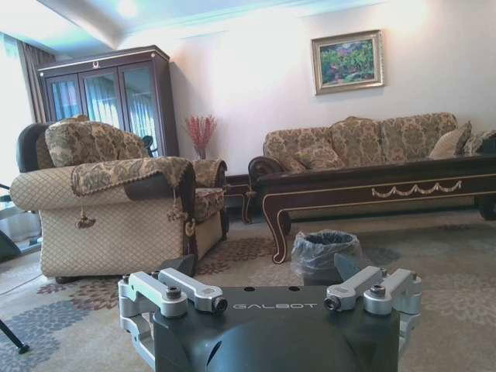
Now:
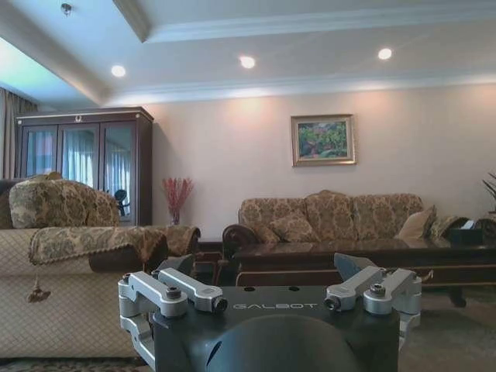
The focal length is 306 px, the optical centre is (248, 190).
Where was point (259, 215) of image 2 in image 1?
[283, 147]
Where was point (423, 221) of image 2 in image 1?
[456, 139]
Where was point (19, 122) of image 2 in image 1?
[41, 74]
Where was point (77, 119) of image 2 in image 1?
[94, 65]
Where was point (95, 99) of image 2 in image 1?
[109, 42]
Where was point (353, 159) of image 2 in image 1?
[380, 80]
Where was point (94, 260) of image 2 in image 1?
[129, 189]
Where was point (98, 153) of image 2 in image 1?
[119, 98]
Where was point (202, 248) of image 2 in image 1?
[230, 181]
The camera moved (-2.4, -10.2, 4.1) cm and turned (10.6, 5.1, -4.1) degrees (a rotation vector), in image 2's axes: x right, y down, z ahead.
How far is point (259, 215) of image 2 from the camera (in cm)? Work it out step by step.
Match in image 1: (283, 147)
Lens distortion: small
Corrected for the turn = (283, 147) rotated by (-10.6, -5.1, 4.1) degrees = (256, 206)
Disparity in y = 206 - 215 = -9 px, too small to triangulate
Depth by eye ≈ 343.6 cm
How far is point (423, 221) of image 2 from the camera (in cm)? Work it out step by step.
Match in image 1: (456, 139)
Lens distortion: small
Corrected for the turn = (456, 139) rotated by (-10.6, -5.1, 4.1) degrees = (418, 210)
Disparity in y = 210 - 221 = -11 px
Pixels from centre = 210 - 190 = 20 px
Depth = (focal length × move down - pixels from centre × move ahead) / disparity = (306 × (-10.2) - 20 × 4.1) / (-11) = (-3121.2 - 82) / (-11) = -3203.2 / (-11) = 291.2 cm
